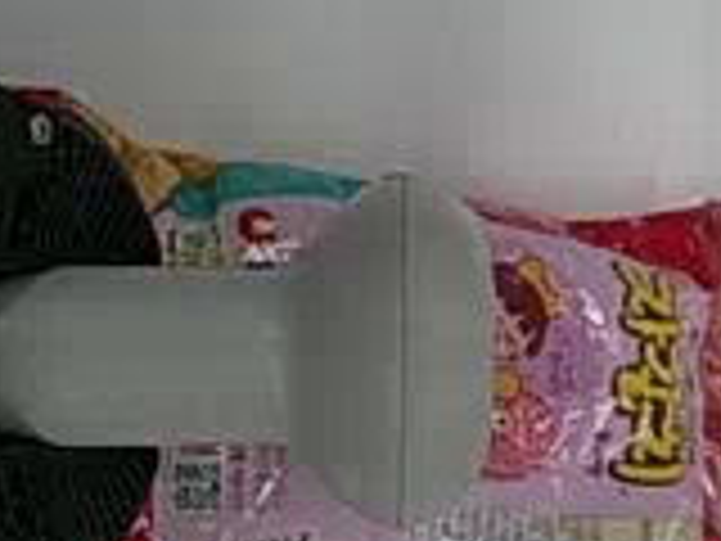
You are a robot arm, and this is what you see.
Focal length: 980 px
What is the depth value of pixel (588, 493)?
It's 10.9 in away.

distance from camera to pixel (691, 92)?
Close to 14.6 in.

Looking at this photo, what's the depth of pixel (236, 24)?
That's 12.1 in.

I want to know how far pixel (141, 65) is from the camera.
About 11.7 in from the camera.

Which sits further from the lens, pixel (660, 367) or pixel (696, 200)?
Farther: pixel (696, 200)

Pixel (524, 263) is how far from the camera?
Looks like 10.8 in.

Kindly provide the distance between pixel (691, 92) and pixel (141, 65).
I'd say 8.0 in.

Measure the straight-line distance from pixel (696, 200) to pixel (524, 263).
Approximately 4.9 in.

